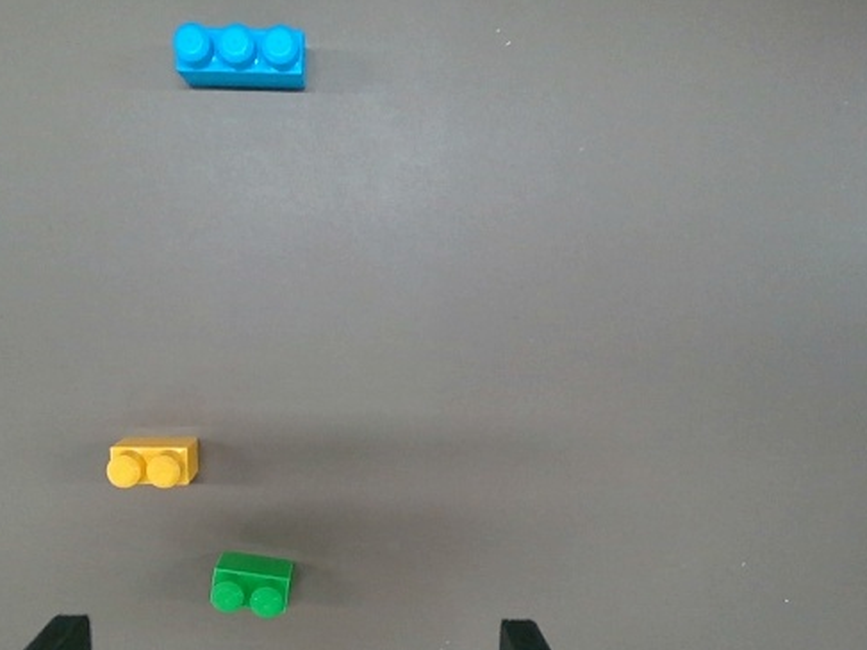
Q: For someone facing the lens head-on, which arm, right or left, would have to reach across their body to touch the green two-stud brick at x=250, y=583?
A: Left.
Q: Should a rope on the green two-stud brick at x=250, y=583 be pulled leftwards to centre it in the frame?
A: No.
